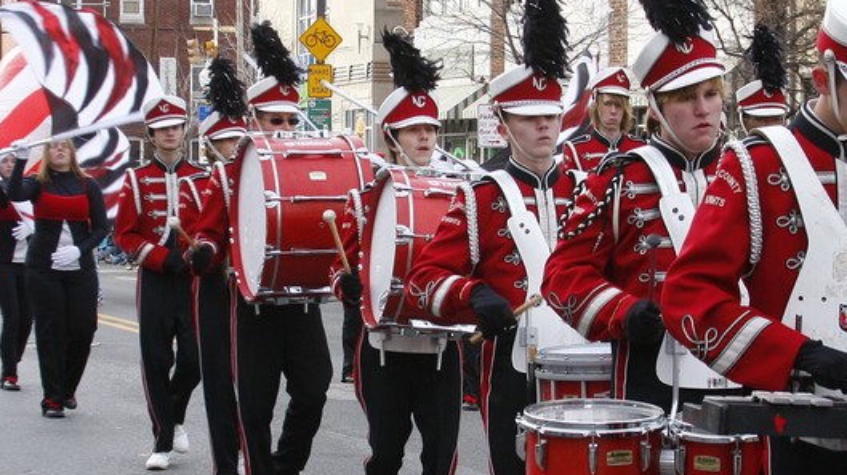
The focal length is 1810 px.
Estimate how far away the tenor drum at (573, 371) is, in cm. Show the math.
Edges: (533, 370), (613, 370)
Actual size: about 25.4 cm
Size in the image = 613 - 533 = 80 px
Distance = focal length * actual size / size in the image = 1810 * 25.4 / 80 = 574.7 cm
